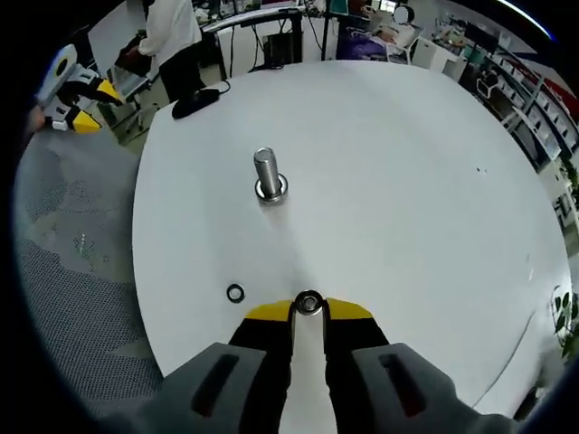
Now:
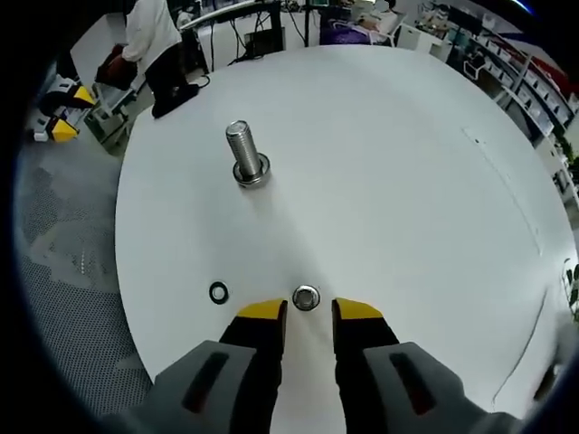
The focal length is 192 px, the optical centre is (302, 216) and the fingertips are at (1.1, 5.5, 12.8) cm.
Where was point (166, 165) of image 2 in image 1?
[187, 170]
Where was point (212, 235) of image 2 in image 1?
[230, 242]
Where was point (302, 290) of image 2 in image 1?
[307, 294]
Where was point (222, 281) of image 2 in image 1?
[239, 283]
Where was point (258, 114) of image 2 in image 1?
[276, 129]
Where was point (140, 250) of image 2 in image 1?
[157, 250]
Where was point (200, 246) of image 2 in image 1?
[219, 251]
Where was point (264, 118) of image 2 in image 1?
[282, 133]
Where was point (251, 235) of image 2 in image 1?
[267, 245]
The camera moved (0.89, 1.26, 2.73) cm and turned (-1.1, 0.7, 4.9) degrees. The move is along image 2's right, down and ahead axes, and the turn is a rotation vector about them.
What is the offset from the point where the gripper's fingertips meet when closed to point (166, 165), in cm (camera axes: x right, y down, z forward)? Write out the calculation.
Match in image 1: (187, 170)
Lens distortion: too large to triangulate
Depth ≈ 20.4 cm
Right of the camera ≈ -18.4 cm
Down from the camera ≈ -7.0 cm
From the fingertips = (right, down, depth) - fingertips = (-18.4, -7.0, 20.4) - (1.1, 5.5, 12.8) = (-19.5, -12.5, 7.6) cm
Would closing now pinch that exact spot? no
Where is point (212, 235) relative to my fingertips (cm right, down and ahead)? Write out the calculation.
Match in image 1: (230, 242)
Lens distortion: too large to triangulate
Depth ≈ 16.1 cm
Right of the camera ≈ -8.3 cm
Down from the camera ≈ 1.8 cm
From the fingertips = (right, down, depth) - fingertips = (-8.3, 1.8, 16.1) - (1.1, 5.5, 12.8) = (-9.4, -3.7, 3.3) cm
Would closing now pinch that exact spot? no
